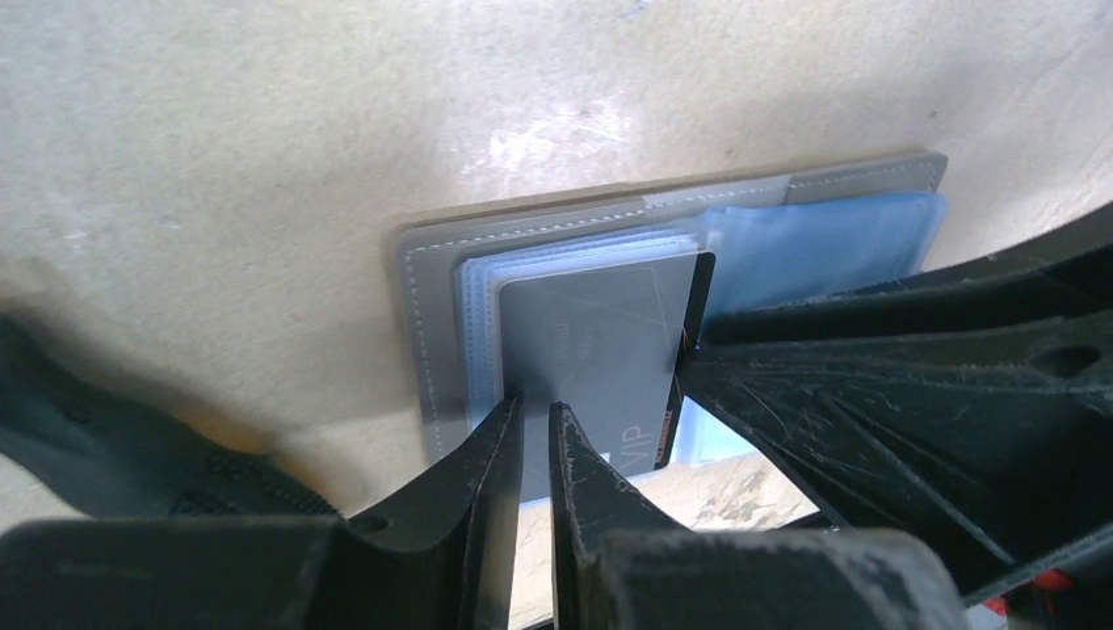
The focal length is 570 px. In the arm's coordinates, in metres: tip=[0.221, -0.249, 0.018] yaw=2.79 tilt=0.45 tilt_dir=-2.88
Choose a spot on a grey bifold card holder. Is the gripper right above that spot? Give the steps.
Grey bifold card holder: pixel (516, 274)
Where the gripper would land: (520, 384)
Error right in the image ≈ -0.001 m
Error up in the image ≈ 0.038 m
Image right, in the arm's axes = (cos(yaw), sin(yaw)) = (cos(2.79), sin(2.79)) = (-0.939, 0.344)
Image up, in the arm's axes = (-sin(yaw), cos(yaw)) = (-0.344, -0.939)
Move = error right × image right + error up × image up = -0.001 × (-0.939, 0.344) + 0.038 × (-0.344, -0.939) = (-0.012, -0.036) m
Target = tip + move = (0.221, -0.249) + (-0.012, -0.036) = (0.209, -0.285) m
Distance to move = √((-0.012)² + (-0.036)²) = 0.038 m
Lined up (within 0.02 m)? 0.038 ≥ 0.02, so no
